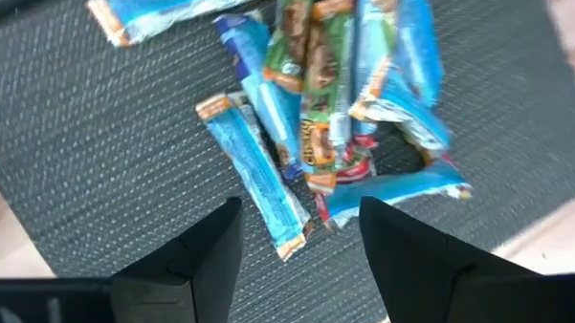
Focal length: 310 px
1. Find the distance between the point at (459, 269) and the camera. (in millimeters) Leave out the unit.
62
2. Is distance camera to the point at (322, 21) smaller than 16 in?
yes
